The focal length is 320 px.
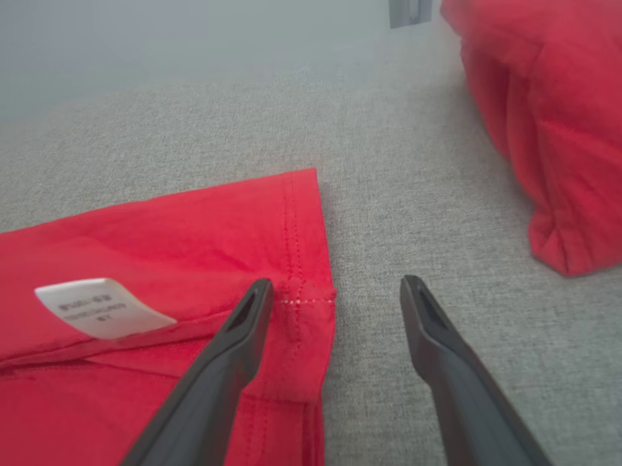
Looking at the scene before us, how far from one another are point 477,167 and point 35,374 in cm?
22.4

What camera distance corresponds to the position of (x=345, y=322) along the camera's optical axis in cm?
12.8

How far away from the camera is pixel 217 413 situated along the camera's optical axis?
66mm

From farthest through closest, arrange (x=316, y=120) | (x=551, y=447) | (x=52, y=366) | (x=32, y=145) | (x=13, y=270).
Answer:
(x=32, y=145) → (x=316, y=120) → (x=13, y=270) → (x=52, y=366) → (x=551, y=447)

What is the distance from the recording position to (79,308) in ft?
0.319

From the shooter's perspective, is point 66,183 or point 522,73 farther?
point 66,183

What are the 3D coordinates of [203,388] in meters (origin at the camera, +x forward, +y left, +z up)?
(0.068, 0.023, -0.034)

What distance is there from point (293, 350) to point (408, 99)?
17.5cm

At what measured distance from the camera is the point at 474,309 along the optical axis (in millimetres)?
118

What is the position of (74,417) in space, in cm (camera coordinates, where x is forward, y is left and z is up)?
(12.1, 9.1, -7.1)

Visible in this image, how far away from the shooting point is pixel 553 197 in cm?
11.5

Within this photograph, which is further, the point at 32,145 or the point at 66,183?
the point at 32,145

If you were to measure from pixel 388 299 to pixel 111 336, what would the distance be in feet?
0.342

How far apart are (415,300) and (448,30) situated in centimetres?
25.4

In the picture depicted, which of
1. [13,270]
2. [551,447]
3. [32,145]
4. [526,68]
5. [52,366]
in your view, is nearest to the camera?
[551,447]

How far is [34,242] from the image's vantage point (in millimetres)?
189

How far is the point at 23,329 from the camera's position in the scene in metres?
0.140

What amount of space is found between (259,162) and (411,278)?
13.3 centimetres

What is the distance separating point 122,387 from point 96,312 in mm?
43

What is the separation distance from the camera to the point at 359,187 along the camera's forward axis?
170mm

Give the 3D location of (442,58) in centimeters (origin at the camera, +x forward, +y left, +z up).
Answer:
(23.1, -9.4, 12.5)

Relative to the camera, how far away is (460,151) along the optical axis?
6.59 inches

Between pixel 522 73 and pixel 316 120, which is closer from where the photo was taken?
pixel 522 73
